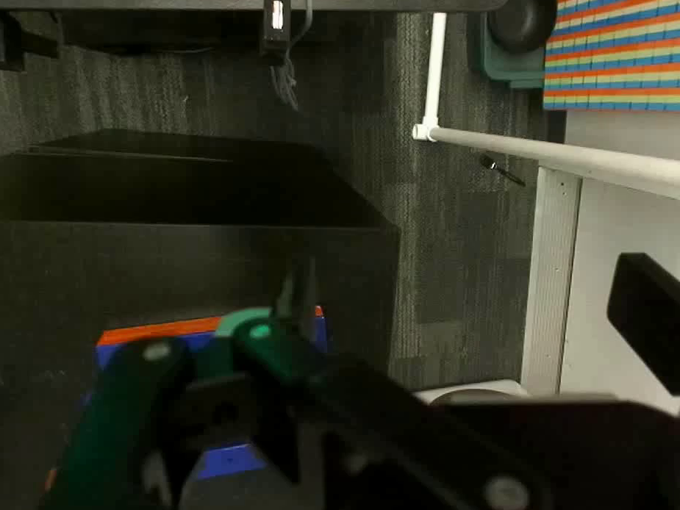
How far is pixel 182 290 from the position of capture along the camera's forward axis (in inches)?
18.85

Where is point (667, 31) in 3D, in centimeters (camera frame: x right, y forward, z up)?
(53.4, 84.6, 36.5)

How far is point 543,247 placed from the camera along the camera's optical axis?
1.464m

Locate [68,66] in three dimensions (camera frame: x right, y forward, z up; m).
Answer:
(-0.586, 1.210, 0.408)

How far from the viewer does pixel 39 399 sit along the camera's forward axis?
487 millimetres

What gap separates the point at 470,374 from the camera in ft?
5.057

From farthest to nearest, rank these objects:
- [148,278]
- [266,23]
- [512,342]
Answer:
[512,342] > [148,278] > [266,23]

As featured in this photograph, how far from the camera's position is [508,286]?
148.8 centimetres

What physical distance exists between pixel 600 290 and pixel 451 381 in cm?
48.2

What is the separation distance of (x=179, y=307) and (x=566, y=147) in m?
0.631

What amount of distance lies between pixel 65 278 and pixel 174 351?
40.8 cm

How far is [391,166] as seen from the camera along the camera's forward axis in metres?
1.358

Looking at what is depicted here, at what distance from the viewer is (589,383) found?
145.8 cm

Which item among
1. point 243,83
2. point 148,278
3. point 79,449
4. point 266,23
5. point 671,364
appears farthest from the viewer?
point 243,83

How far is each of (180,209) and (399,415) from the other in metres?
0.474

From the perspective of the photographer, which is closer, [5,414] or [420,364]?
[5,414]

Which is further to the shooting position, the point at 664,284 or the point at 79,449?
the point at 664,284

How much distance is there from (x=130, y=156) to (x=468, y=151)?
0.839 meters

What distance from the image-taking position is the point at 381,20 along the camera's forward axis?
1.272m

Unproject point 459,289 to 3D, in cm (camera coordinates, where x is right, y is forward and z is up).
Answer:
(32.9, 146.7, -9.4)

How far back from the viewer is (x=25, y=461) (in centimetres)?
50.0

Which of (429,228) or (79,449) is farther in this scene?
(429,228)

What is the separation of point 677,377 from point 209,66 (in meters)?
1.269
